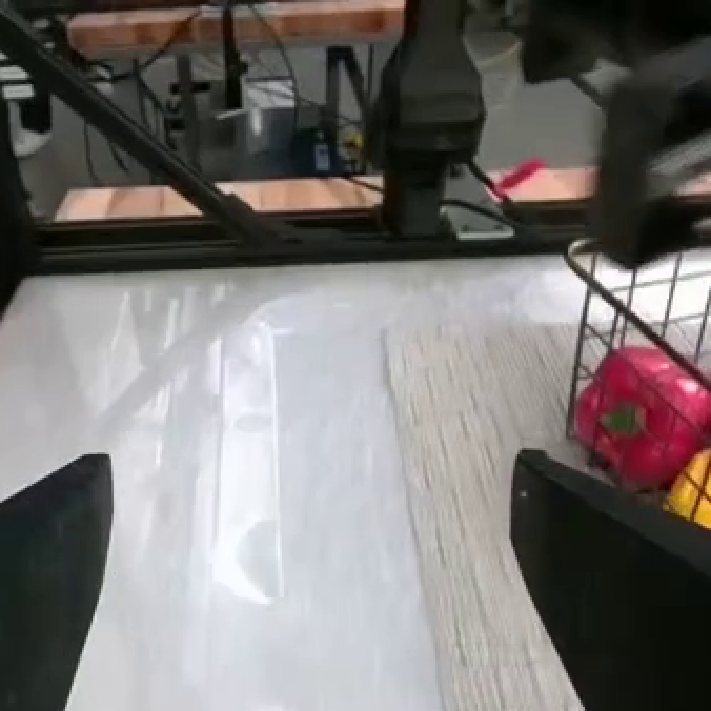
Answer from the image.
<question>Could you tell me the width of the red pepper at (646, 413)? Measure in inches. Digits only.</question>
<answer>2.7</answer>
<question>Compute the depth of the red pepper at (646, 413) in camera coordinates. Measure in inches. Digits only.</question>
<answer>14.7</answer>
